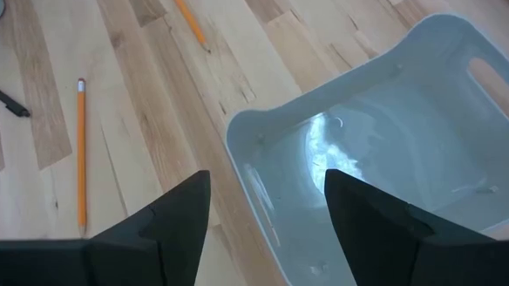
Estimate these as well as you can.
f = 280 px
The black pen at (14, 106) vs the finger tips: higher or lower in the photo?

higher

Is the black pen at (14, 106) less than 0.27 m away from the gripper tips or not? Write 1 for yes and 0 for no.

0

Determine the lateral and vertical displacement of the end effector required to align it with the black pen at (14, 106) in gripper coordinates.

left 0.299 m; down 0.041 m

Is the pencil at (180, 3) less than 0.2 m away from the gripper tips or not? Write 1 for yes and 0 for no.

0

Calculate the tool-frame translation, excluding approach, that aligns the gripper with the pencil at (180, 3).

left 0.087 m; up 0.082 m

